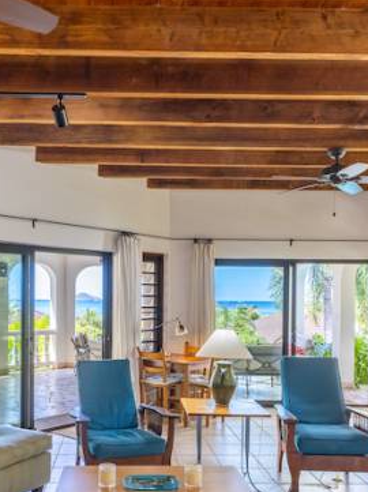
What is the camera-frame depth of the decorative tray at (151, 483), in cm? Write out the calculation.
Edges: (122, 483), (179, 483)
Physical size parallel to the image plane ≈ 33.1 cm
Size in pixels = 179 − 122 = 57 px
Focal length ≈ 510 px
Distance from the camera = focal length × physical size ÷ size in pixels = 510 × 33.1 ÷ 57 = 296.2 cm
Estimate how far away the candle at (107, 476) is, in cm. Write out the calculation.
Edges: (107, 463), (107, 489)
Physical size parallel to the image plane ≈ 14.7 cm
Size in pixels = 489 − 463 = 26 px
Distance from the camera = focal length × physical size ÷ size in pixels = 510 × 14.7 ÷ 26 = 288.3 cm
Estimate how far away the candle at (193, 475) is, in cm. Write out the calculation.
Edges: (193, 464), (193, 488)
Physical size parallel to the image plane ≈ 13.8 cm
Size in pixels = 488 − 464 = 24 px
Distance from the camera = focal length × physical size ÷ size in pixels = 510 × 13.8 ÷ 24 = 293.2 cm
